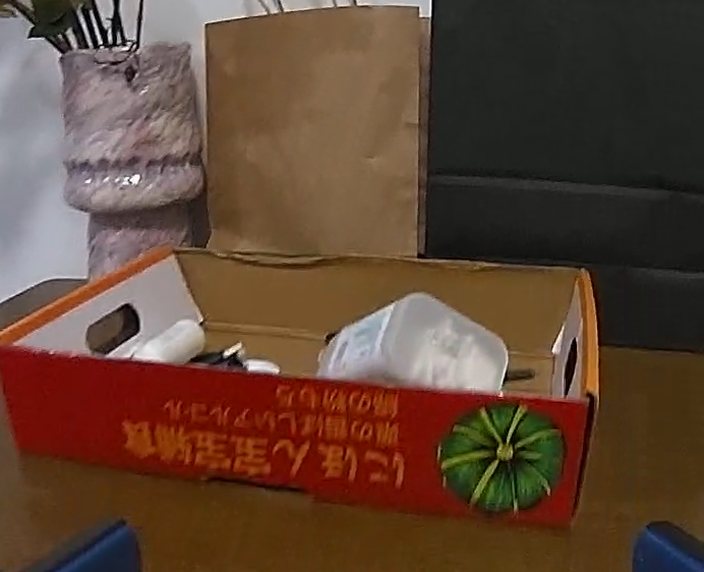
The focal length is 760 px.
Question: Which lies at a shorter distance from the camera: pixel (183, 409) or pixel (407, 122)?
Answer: pixel (183, 409)

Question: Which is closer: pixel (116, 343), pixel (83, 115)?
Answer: pixel (116, 343)

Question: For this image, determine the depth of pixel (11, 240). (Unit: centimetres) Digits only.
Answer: 84.0

